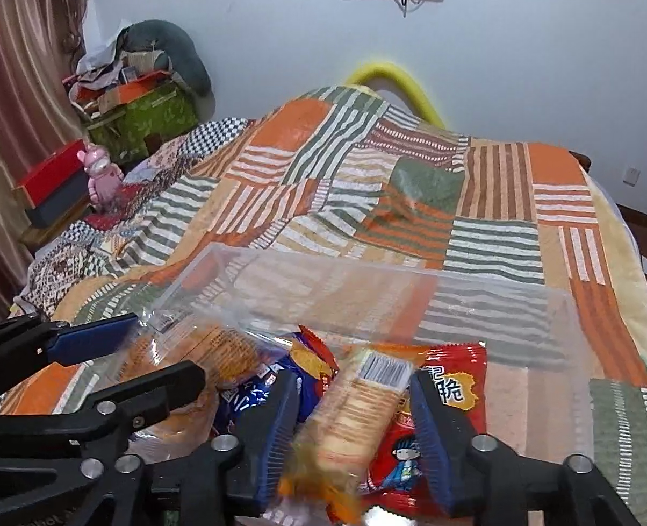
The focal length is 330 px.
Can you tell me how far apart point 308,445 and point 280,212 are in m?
0.395

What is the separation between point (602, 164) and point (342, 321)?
1634 millimetres

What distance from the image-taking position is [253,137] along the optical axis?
2.082 feet

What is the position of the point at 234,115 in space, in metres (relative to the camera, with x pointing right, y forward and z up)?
(-0.476, 1.596, 0.782)

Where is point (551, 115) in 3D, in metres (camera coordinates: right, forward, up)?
(0.961, 1.096, 0.680)

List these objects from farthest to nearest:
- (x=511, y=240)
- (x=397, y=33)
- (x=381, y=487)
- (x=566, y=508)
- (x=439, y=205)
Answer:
(x=397, y=33), (x=439, y=205), (x=511, y=240), (x=381, y=487), (x=566, y=508)

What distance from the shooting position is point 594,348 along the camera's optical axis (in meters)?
0.204

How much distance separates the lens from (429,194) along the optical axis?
1.547ft

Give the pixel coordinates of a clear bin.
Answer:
(468, 288)

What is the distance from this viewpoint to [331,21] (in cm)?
114.5

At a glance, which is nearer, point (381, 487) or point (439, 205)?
point (381, 487)

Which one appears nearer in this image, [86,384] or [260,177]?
[86,384]

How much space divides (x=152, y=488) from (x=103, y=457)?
24 millimetres

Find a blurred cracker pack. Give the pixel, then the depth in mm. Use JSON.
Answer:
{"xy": [356, 412], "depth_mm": 147}

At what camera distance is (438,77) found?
46.83 inches

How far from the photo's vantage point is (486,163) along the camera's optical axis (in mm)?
518

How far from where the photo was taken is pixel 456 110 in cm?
126.5

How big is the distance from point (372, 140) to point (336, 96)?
6.97 inches

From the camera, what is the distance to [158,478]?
62mm
